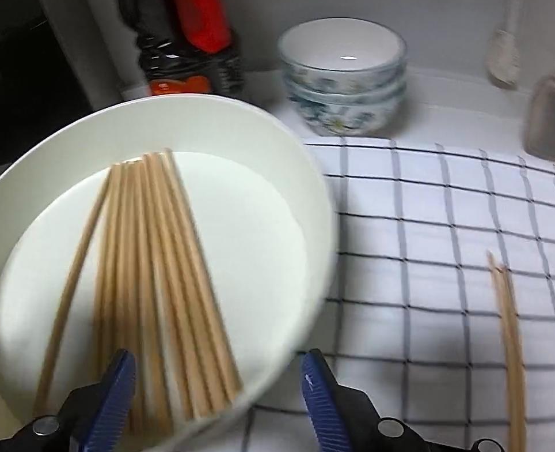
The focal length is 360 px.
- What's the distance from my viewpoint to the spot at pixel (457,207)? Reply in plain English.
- That's 280 mm.
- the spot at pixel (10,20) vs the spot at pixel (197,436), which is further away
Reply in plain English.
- The spot at pixel (10,20) lies farther out.
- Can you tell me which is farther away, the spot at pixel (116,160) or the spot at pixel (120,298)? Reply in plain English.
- Probably the spot at pixel (116,160).
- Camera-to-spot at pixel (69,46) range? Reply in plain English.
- 286 mm, roughly.
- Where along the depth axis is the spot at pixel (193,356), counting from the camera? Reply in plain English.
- 189 mm or so.
